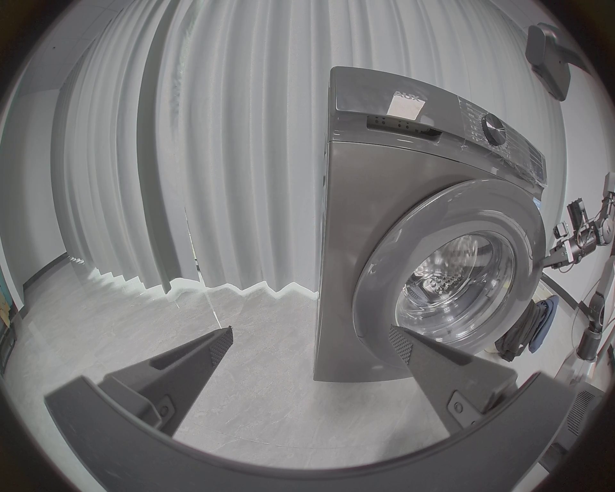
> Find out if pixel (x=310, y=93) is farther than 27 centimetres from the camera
Yes
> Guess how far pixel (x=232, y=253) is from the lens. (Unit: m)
0.92 metres
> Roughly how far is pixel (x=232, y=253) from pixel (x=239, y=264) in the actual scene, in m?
0.07 metres
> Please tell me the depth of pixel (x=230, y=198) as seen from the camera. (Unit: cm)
79 centimetres
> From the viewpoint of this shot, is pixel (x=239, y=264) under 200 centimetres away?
Yes
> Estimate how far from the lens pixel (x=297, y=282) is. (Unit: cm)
97 centimetres
